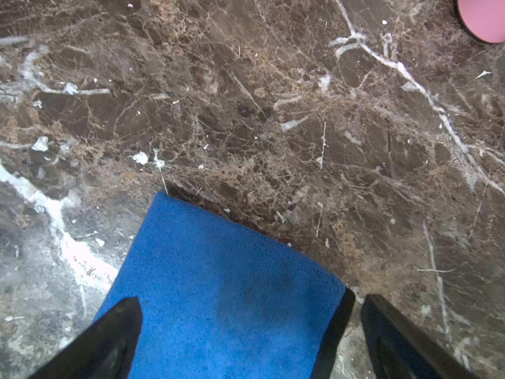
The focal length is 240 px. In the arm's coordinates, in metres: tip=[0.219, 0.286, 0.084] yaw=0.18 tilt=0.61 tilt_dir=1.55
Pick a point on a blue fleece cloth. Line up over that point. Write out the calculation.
Blue fleece cloth: pixel (239, 301)
Where the gripper would land: (240, 271)
Error right in the picture ≈ -0.001 m
Error up in the picture ≈ -0.017 m
Picture right, in the arm's axes = (cos(yaw), sin(yaw)) = (cos(0.18), sin(0.18)) = (0.984, 0.179)
Picture up, in the arm's axes = (-sin(yaw), cos(yaw)) = (-0.179, 0.984)
Move = error right × picture right + error up × picture up = -0.001 × (0.984, 0.179) + (-0.017) × (-0.179, 0.984) = (0.002, -0.017) m
Target = tip + move = (0.219, 0.286) + (0.002, -0.017) = (0.221, 0.269) m
Distance to move = √(0.002² + (-0.017)²) = 0.017 m
Lined up before the move (within 0.02 m)? 0.017 < 0.02, so yes
